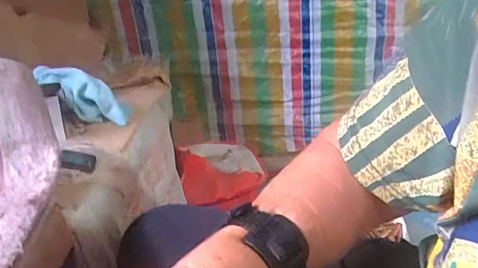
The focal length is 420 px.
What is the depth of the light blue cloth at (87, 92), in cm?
68.8
